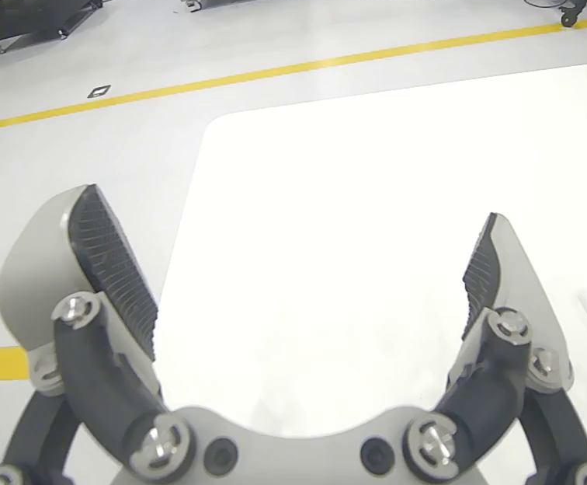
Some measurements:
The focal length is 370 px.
**Question:** What's the distance from my viewpoint to the surface at 276,6? Measure in inches.
**Answer:** 95.3 inches

**Question:** The surface at 390,393 or the surface at 479,99: which one is farther away from the camera?
**Answer:** the surface at 479,99

**Question:** Relative to the camera, is the surface at 111,59 farther off than the surface at 371,175?
**Answer:** yes

**Question:** Is the surface at 186,18 less than 200 inches out from the lens?
**Answer:** yes

**Question:** Find the depth of the surface at 358,344. Measure in inches.
**Answer:** 10.3 inches

